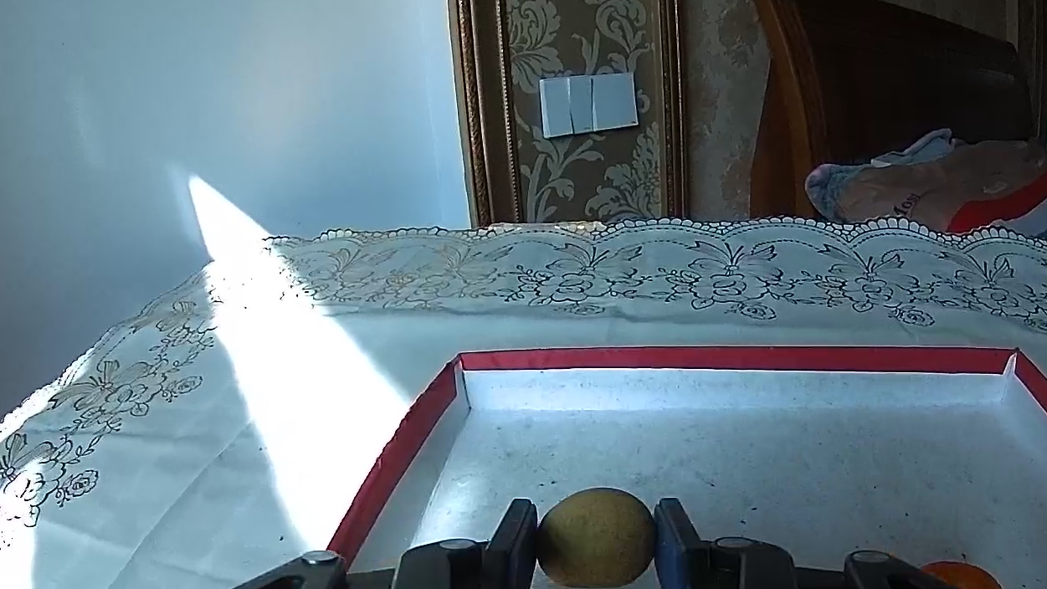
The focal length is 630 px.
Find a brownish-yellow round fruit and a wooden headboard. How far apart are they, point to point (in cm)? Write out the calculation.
Brownish-yellow round fruit: at (593, 538), depth ≈ 13.8 cm
Wooden headboard: at (863, 74), depth ≈ 118.1 cm
Offset in the image plane ≈ 90.5 cm
Depth offset = 118.1 - 13.8 = 104.3 cm
Distance = √(offset in the image plane² + depth offset²) = √(90.5² + 104.3²) = 138.1 cm
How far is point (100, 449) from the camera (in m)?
0.306
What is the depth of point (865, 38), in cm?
118.3
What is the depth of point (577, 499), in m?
0.146
